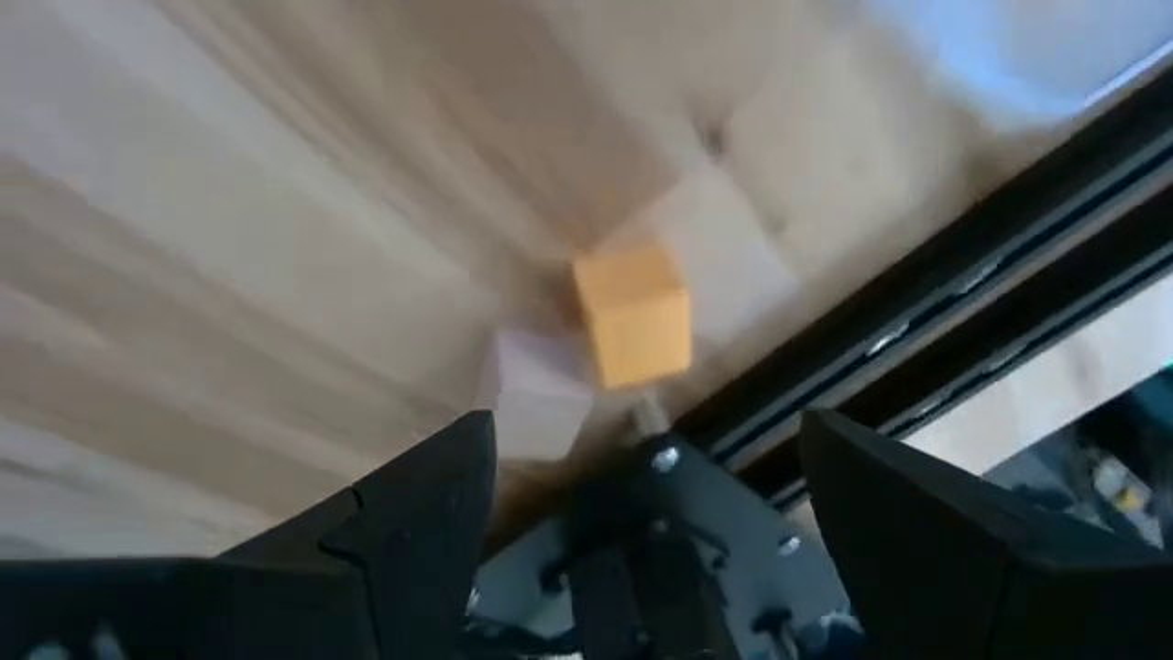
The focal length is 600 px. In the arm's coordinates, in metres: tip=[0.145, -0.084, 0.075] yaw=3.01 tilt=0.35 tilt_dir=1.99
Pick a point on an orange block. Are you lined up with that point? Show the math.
Orange block: at (633, 294)
Where the gripper would land: (576, 213)
Offset right in the image ≈ 0.013 m
Offset up in the image ≈ -0.016 m
Image right, in the arm's axes = (cos(yaw), sin(yaw)) = (cos(3.01), sin(3.01)) = (-0.991, 0.131)
Image up, in the arm's axes = (-sin(yaw), cos(yaw)) = (-0.131, -0.991)
Move = offset right · image right + offset up · image up = 0.013 · (-0.991, 0.131) + (-0.016) · (-0.131, -0.991) = (-0.011, 0.018) m
New position = tip + move = (0.145, -0.084) + (-0.011, 0.018) = (0.134, -0.066) m
Distance to move = √((-0.011)² + 0.018²) = 0.021 m
Lined up (within 0.02 m)? 0.021 ≥ 0.02, so no
